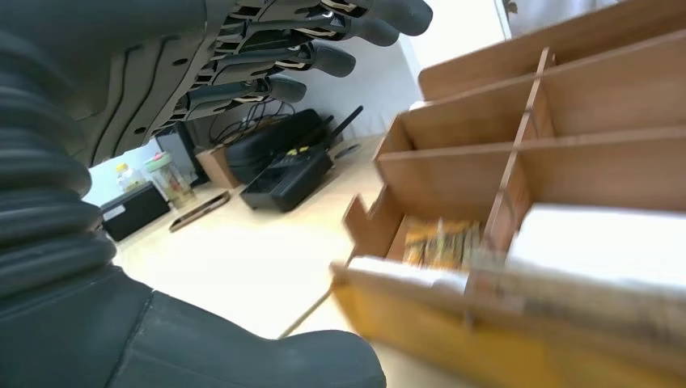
Prompt: Q: distance between the point at [586, 364] and the point at [596, 369], in cm?
Response: 0.3cm.

Prompt: please estimate depth for the point at [596, 369]
a) 11.8cm
b) 8.4cm
Response: a

Prompt: Let me know the depth of the point at [586, 364].
a) 32.5cm
b) 12.0cm
c) 19.8cm
Response: b

Prompt: Estimate the camera's range to the point at [622, 338].
a) 15.7cm
b) 10.5cm
c) 35.2cm
d) 23.6cm
Response: b

